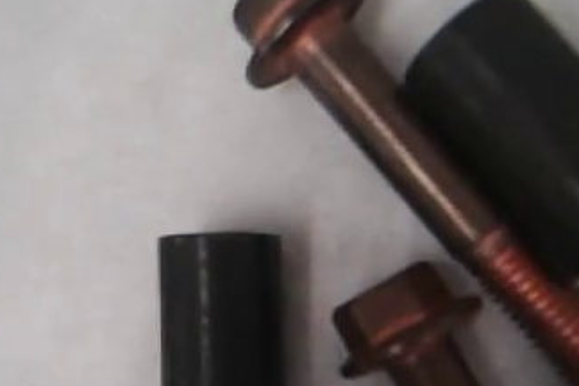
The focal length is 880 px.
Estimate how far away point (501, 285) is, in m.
0.11
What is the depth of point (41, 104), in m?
0.14
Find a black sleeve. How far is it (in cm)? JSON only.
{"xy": [224, 356], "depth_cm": 11.6}
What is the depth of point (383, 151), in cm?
11.2
